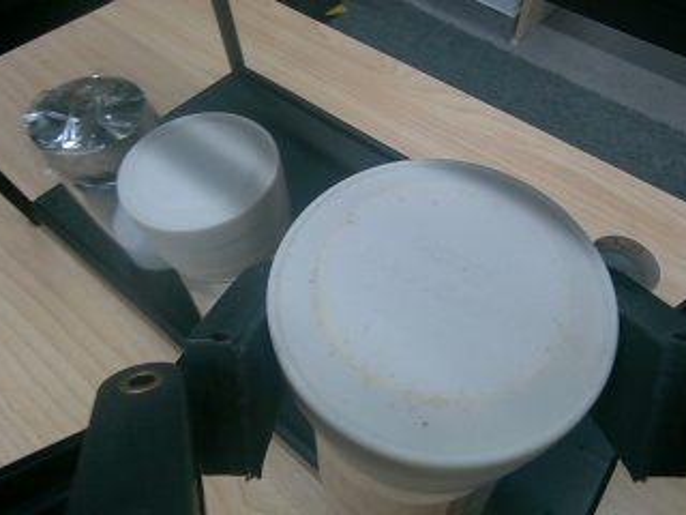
### How much distance lies between the spot at pixel (461, 76) and the spot at pixel (496, 380), point to point, in centimetres? Round it.
~164cm

### Which is farther away in this picture, the spot at pixel (397, 33) or the spot at pixel (496, 380)?
the spot at pixel (397, 33)

### Say the depth of the spot at pixel (476, 267). (Unit: centimetres) Round it.
~9cm

### For this image, determine the depth of the spot at pixel (633, 314). (Unit: centimetres) Round it.
~8cm

### What's the range from the camera to the spot at pixel (461, 76), in centimetres? Round it.
~154cm

### How much distance lies between the spot at pixel (397, 33) and the spot at pixel (416, 234), point to point, in centimetres? Round it.
~180cm

